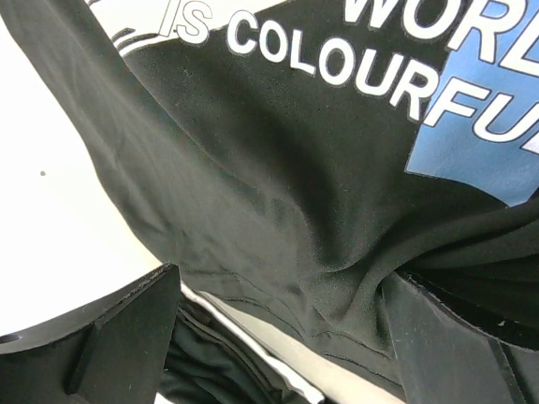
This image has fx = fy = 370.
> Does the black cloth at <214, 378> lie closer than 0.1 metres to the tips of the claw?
No.
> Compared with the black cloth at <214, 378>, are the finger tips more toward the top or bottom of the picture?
Top.
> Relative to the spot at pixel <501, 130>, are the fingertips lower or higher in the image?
Lower.
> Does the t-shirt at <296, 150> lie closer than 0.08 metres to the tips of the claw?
Yes.
